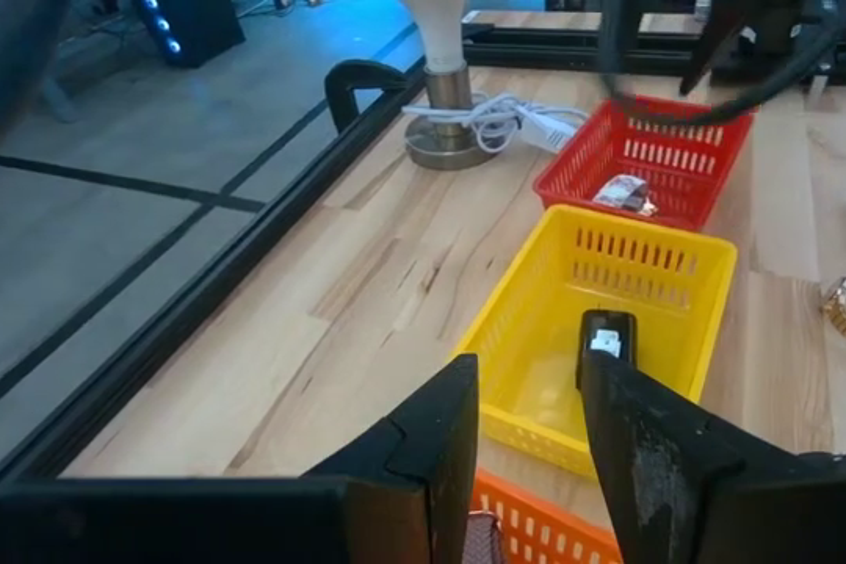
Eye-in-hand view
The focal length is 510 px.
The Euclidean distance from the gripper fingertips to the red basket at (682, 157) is 14.4 inches.
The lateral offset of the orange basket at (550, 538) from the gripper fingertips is 0.6 inches right.
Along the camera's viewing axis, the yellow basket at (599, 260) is 12.7 inches out.
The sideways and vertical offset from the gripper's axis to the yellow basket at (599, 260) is 2.3 inches right and 1.5 inches down.
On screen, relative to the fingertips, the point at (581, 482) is lower.
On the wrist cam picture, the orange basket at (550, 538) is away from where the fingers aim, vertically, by 4.3 inches down.
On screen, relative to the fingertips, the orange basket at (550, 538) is lower.
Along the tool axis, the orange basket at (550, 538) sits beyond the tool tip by 2.3 inches.
